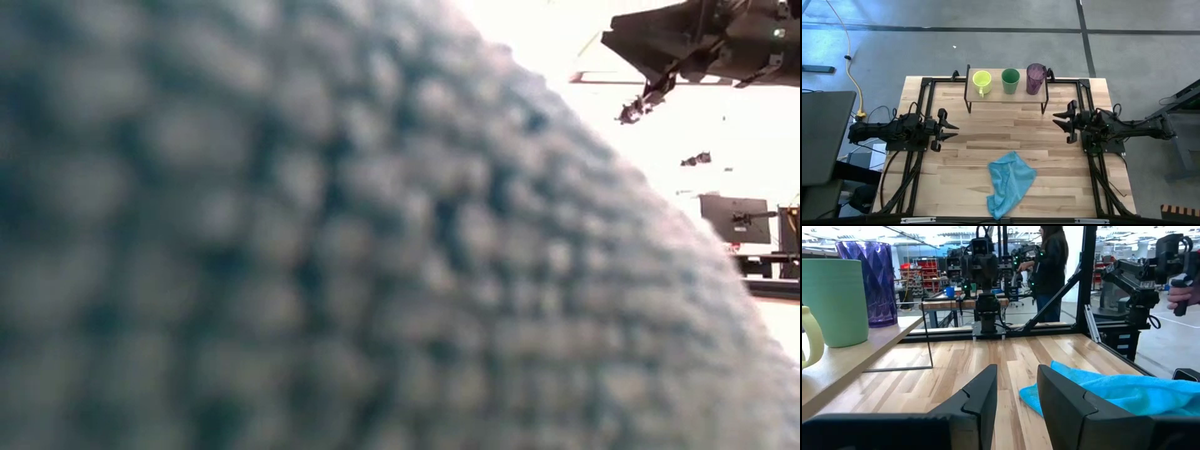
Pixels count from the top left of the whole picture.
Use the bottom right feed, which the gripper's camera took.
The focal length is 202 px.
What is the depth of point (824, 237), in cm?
416.7
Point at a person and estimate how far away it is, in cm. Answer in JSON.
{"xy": [1051, 257], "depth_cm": 173.3}
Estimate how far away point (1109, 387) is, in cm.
38.0
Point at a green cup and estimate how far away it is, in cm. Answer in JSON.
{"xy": [836, 301], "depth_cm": 28.0}
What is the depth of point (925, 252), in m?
4.542
